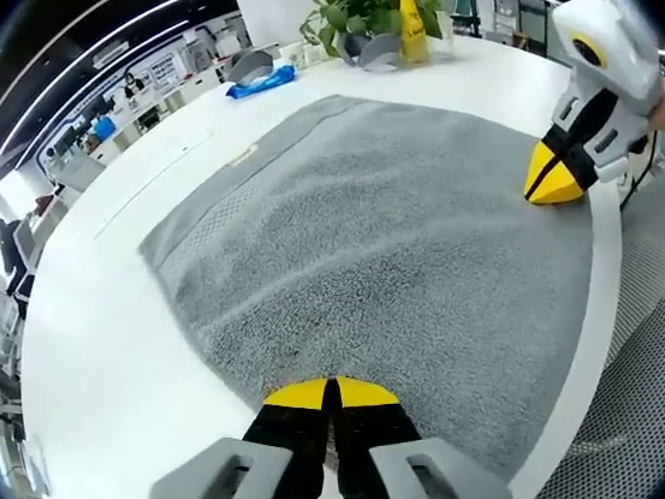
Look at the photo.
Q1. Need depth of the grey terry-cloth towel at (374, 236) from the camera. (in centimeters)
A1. The camera is 16.7 centimeters from the grey terry-cloth towel at (374, 236).

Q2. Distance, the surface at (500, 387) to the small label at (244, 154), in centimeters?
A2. I'd say 33.5 centimeters.

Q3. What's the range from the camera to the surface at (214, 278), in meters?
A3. Estimated at 0.176 meters.

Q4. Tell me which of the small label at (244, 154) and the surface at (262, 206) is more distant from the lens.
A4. The small label at (244, 154) lies farther out.

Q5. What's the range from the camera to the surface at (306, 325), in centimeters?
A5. I'd estimate 13.9 centimeters.

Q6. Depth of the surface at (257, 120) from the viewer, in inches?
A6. Around 14.2 inches.

